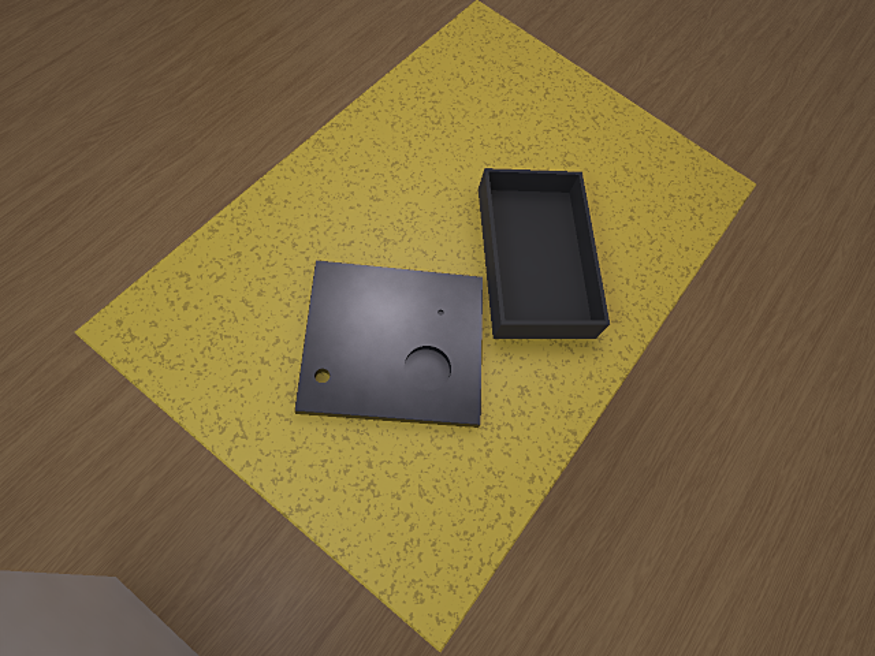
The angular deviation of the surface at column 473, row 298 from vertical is 90 deg.
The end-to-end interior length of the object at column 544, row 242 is 7.9 in.
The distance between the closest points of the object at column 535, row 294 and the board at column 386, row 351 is 0.3 in.
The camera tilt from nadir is 24 deg.
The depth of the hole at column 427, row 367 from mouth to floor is 0.4 in.
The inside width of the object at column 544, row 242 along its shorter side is 4.6 in.
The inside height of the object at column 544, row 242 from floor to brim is 1.5 in.
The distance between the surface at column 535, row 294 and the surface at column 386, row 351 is 7.8 in.
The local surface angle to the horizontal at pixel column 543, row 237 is 0 deg.
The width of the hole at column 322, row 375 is 0.6 in.
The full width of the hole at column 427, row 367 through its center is 2.1 in.
